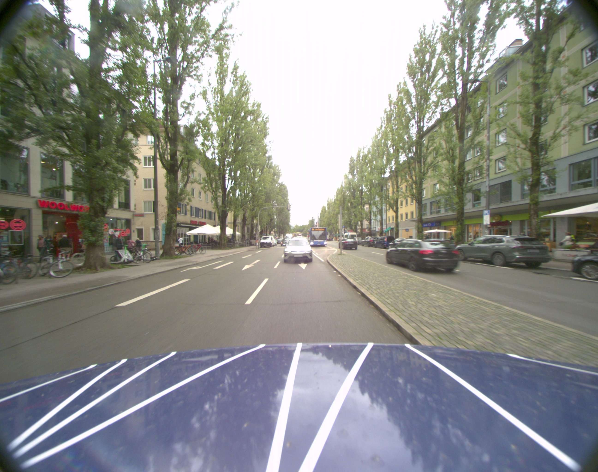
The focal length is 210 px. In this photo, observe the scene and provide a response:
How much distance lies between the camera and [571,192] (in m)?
15.2

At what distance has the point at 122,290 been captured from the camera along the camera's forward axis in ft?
24.2

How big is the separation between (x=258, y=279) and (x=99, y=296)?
5016 millimetres

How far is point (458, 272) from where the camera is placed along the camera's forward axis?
720 centimetres

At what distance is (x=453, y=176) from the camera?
19439 mm

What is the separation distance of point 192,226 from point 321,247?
1917 centimetres

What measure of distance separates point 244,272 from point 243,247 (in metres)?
24.9

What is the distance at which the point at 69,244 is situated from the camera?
46.5 ft

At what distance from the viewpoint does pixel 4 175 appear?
1301cm

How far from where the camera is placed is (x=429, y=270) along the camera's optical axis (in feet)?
25.9

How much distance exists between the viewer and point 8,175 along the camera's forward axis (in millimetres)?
13145

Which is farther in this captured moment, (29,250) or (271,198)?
(271,198)

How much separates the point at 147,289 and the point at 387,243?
25748mm

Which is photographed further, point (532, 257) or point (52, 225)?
point (52, 225)

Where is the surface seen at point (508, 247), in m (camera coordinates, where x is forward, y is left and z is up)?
(10.50, -10.41, -0.45)

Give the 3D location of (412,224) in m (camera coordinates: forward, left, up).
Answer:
(41.18, -22.06, 2.66)

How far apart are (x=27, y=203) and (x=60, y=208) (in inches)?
65.0

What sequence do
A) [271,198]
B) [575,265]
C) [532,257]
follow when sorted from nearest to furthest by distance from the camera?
1. [575,265]
2. [532,257]
3. [271,198]

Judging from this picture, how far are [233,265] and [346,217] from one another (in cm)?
5316

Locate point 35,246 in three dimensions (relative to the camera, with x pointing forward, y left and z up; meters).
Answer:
(13.57, 17.08, -0.56)

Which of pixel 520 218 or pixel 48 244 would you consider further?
pixel 520 218

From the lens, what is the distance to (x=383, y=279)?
24.0 ft

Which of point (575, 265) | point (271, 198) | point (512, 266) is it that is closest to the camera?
point (575, 265)
